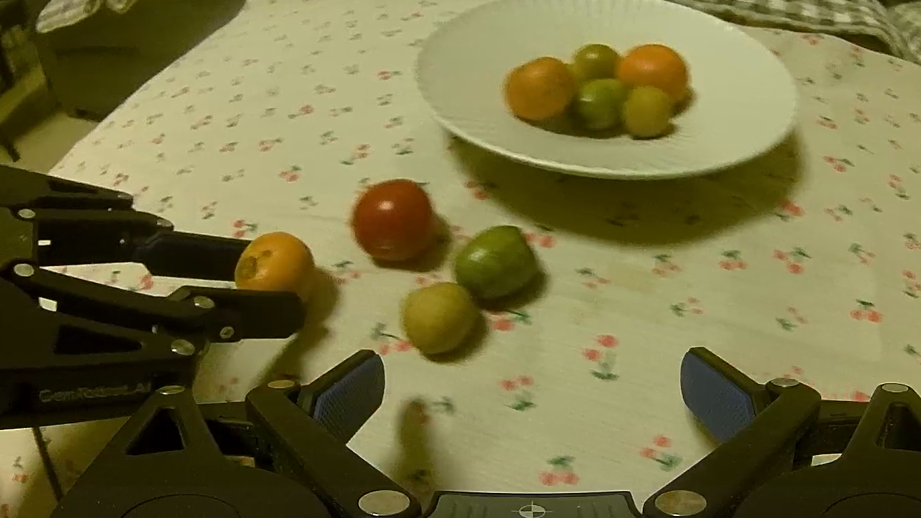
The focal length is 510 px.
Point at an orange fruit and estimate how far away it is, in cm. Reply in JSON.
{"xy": [538, 88], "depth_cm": 24.4}
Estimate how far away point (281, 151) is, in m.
0.278
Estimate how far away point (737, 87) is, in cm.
26.9
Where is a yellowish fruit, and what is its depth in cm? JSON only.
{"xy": [440, 314], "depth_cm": 17.3}
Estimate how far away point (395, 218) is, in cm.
19.8
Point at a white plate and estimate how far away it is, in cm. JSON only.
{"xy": [741, 109], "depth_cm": 25.2}
